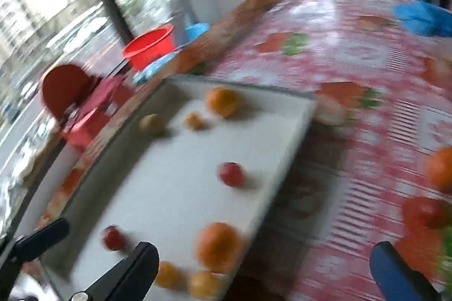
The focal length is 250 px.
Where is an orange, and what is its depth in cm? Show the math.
Pixel: (220, 99)
Edges: (215, 113), (227, 88)
Size in the image = sqrt((227 - 215)^2 + (113 - 88)^2) = 28 px
Actual size: about 3.0 cm
Distance from the camera = focal length * actual size / size in the image = 250 * 3.0 / 28 = 26.8 cm
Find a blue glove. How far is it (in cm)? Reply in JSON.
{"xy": [420, 18], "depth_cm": 31.6}
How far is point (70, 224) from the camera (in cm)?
22.5
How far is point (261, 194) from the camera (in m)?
0.218
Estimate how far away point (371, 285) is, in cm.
15.9
